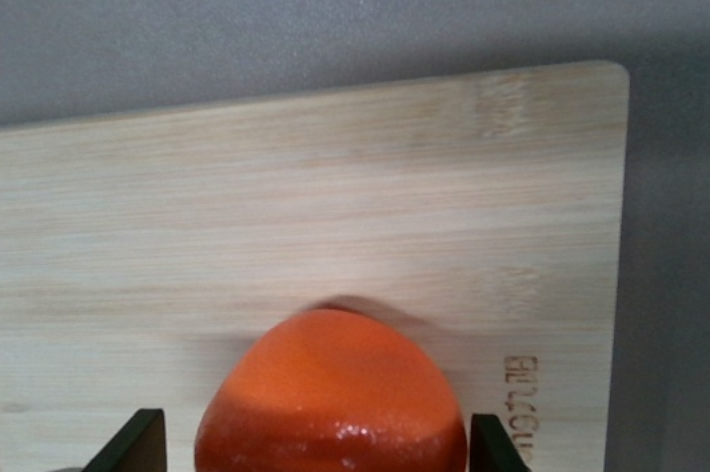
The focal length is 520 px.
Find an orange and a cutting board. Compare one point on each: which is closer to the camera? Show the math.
Orange: at (331, 451), depth ≈ 12.0 cm
Cutting board: at (255, 216), depth ≈ 16.0 cm
Depths: 12.0 < 16.0
Closer: orange
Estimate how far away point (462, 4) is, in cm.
14.1
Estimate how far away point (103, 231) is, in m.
0.171
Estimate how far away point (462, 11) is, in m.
0.142
